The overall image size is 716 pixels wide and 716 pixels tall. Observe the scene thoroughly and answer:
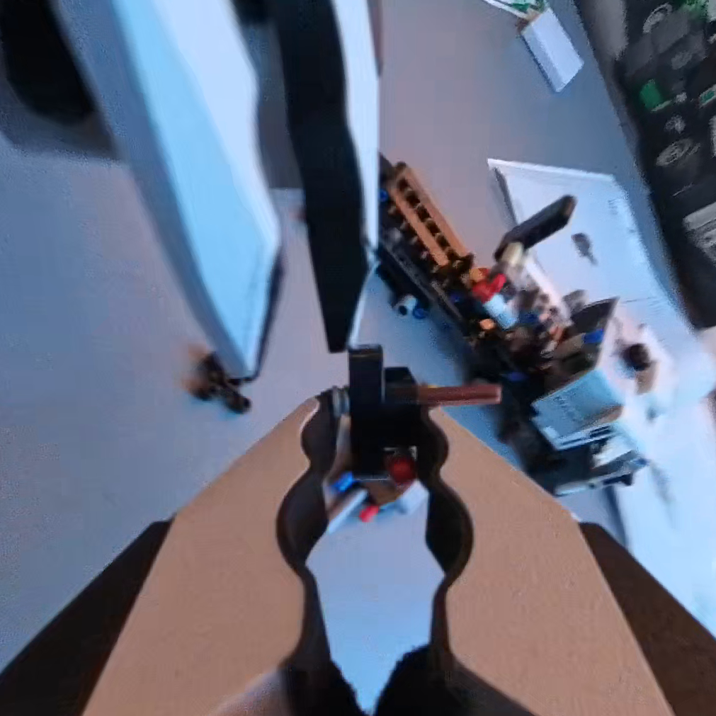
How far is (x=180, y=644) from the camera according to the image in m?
0.069

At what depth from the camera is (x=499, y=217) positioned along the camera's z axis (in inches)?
14.28

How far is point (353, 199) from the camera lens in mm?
139

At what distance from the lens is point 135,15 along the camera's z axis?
0.306 ft

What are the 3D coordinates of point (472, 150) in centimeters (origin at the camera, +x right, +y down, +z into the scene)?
(7.1, -11.7, 36.8)

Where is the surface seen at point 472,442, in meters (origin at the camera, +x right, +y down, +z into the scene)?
(0.024, 0.018, 0.113)

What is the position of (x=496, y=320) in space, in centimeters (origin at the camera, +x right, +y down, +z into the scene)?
(6.5, -1.4, 26.6)

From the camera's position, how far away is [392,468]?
0.132m

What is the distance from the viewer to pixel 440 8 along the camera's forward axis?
0.399 meters

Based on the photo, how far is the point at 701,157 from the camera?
19.71 inches

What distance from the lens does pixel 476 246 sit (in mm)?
338

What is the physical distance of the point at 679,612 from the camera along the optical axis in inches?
2.78
